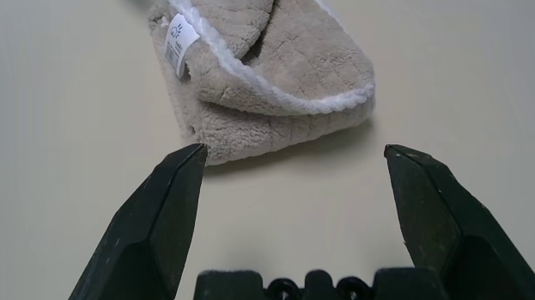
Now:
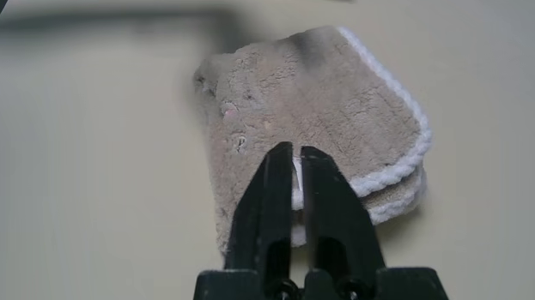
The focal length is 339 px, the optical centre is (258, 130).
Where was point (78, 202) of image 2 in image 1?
[47, 127]
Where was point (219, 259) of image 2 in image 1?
hidden
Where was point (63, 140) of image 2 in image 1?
[23, 74]
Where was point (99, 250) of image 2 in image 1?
[74, 165]
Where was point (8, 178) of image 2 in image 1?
out of view
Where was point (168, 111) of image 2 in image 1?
[127, 43]
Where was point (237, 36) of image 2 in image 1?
out of view
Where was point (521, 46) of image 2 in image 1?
out of view
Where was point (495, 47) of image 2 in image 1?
out of view
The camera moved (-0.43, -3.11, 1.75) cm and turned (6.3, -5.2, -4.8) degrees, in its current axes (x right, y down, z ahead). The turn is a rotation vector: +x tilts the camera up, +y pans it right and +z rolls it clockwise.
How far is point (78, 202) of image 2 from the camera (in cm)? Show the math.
In image 1: (47, 127)
Lens distortion: small
With the camera's turn undone = (47, 127) rotated by (-6.3, 5.2, 4.8) degrees = (86, 148)
Disparity in y = 148 - 202 = -54 px
Pixels from centre = 148 - 130 = 18 px
Depth = (focal length * move down - pixels from centre * move ahead) / disparity = (339 * (-3.11) - 18 * 1.75) / (-54) = (-1054.29 - 31.5) / (-54) = -1085.79 / (-54) = 20.1 cm
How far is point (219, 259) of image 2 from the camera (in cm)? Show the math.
In image 1: hidden, so can't triangulate
Depth ~ 18.6 cm
